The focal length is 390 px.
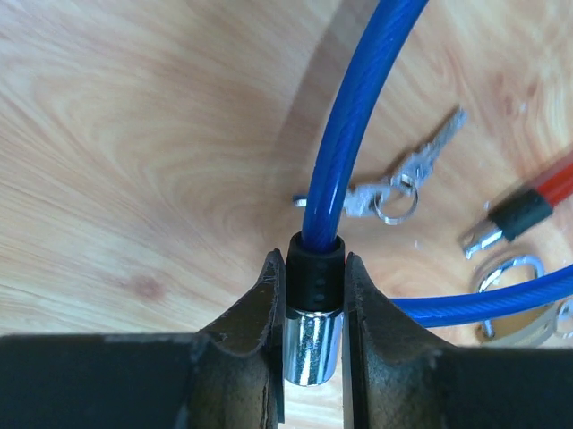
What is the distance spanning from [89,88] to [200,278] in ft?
0.277

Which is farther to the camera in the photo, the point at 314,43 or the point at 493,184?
the point at 493,184

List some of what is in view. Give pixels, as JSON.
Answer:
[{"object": "blue cable", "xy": [348, 134]}]

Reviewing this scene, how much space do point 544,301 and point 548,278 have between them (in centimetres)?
1.0

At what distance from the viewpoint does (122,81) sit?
0.377 ft

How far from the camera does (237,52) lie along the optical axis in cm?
11.7

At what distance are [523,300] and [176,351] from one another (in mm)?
167

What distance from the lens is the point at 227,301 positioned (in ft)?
0.589

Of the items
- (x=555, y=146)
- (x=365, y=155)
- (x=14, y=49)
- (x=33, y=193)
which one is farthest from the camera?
(x=555, y=146)

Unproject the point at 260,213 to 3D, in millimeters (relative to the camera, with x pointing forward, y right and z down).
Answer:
(155, -10, -1)

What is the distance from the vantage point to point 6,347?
0.036m

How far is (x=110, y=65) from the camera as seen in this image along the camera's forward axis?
0.367ft

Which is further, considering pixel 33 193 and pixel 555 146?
pixel 555 146

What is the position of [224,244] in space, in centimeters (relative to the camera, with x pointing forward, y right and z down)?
(15.9, -2.5, 1.2)

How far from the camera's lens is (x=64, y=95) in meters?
0.114

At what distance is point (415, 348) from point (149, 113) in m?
0.101

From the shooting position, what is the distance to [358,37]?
122 mm

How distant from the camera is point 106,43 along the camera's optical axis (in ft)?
0.356
